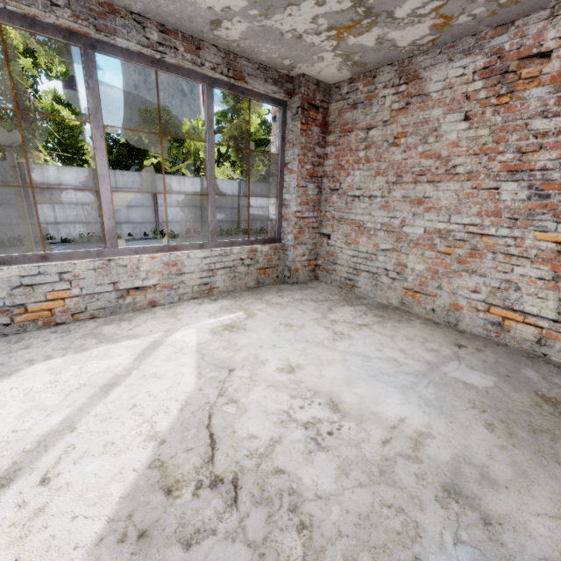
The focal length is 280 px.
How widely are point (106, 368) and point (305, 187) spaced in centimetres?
369

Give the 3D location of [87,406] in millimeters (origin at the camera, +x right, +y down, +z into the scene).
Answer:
(-1356, 882, 1968)

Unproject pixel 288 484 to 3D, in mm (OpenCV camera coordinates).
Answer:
(44, 1084, 1492)

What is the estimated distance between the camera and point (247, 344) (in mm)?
2895

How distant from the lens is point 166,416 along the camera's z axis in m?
1.91

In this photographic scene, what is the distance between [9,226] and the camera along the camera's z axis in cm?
1323

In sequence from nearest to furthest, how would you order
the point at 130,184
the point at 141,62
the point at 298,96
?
the point at 141,62 < the point at 298,96 < the point at 130,184

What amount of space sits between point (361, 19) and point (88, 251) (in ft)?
12.4

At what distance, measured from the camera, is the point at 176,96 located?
250ft

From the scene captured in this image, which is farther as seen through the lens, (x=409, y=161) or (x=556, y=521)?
(x=409, y=161)

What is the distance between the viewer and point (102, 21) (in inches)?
107

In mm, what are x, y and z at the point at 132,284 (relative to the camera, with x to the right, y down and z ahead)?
(-1825, 49, 3467)

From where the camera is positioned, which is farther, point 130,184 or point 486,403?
point 130,184

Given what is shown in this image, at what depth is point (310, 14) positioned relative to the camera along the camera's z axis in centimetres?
276

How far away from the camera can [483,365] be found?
8.82 ft

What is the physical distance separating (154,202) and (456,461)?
18.4m

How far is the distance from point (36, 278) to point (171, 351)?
1.61 meters

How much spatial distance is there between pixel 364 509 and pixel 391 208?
3.52 meters

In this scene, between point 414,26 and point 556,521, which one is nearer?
point 556,521

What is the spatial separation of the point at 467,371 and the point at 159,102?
93199 mm

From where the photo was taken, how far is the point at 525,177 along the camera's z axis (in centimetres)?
281

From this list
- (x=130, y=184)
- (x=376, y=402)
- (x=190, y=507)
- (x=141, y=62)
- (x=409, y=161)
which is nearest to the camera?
(x=190, y=507)

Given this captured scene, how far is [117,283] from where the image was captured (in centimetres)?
335
